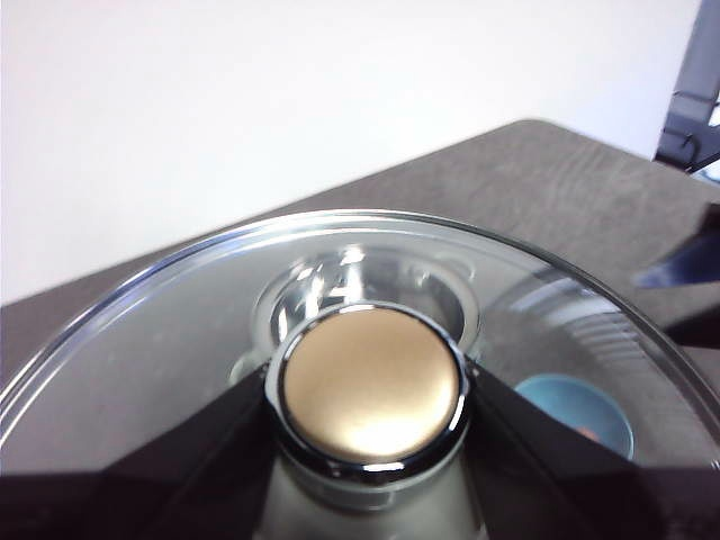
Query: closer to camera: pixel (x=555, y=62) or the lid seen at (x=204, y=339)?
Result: It looks like the lid seen at (x=204, y=339) is nearer.
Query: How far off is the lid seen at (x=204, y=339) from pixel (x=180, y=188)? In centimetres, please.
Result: Best guess: 73.8 centimeters.
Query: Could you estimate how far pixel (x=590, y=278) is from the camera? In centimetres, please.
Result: Roughly 16.9 centimeters from the viewpoint.
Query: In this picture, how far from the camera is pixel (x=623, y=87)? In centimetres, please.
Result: Roughly 138.3 centimeters.
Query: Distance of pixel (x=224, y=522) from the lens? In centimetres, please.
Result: Estimated at 9.0 centimeters.
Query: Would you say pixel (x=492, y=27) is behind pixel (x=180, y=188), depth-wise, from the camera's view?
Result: Yes.
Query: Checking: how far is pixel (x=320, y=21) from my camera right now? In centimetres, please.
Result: Depth: 81.7 centimeters.
